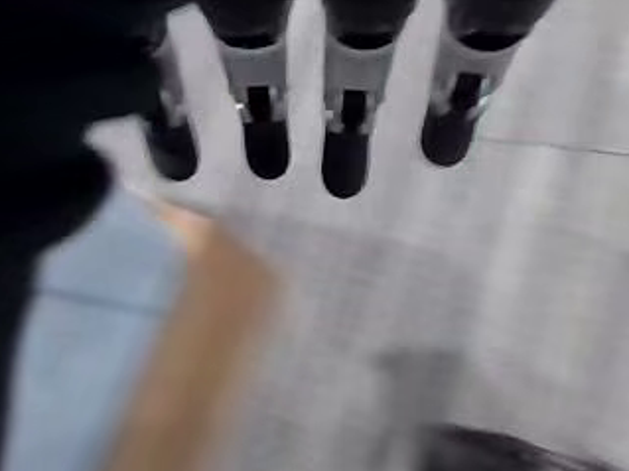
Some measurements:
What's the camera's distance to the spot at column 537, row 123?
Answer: 25.7 inches
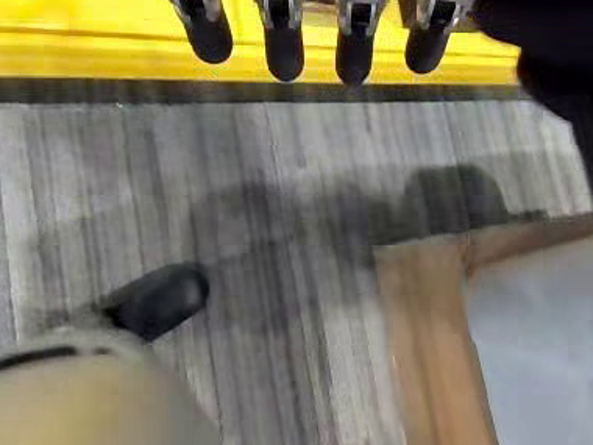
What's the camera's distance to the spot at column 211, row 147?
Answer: 25.1 inches
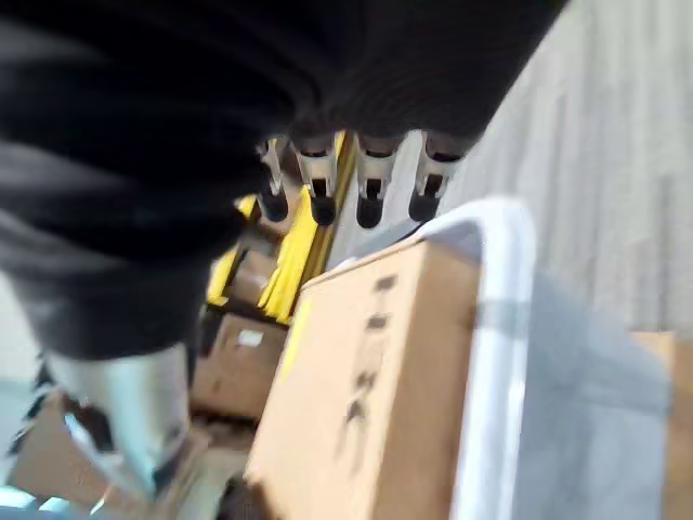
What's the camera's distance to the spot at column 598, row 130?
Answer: 28.2 inches
